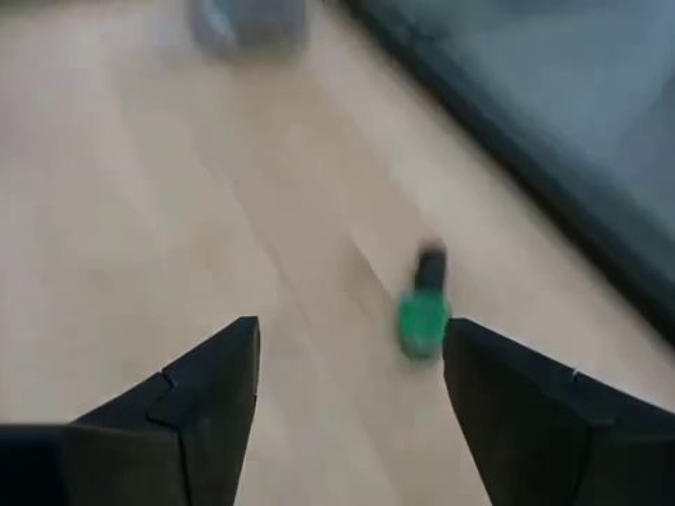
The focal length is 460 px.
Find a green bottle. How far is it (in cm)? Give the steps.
Pixel: (422, 307)
Opposite edges: (401, 302), (446, 302)
Span in pixels = 446 - 401 = 45 px
True span ≈ 2.2 cm
Depth = focal length × true span / span in pixels = 460 × 2.2 / 45 = 22.5 cm
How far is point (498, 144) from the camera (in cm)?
29.6
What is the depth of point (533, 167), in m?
0.281
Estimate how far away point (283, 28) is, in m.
0.360
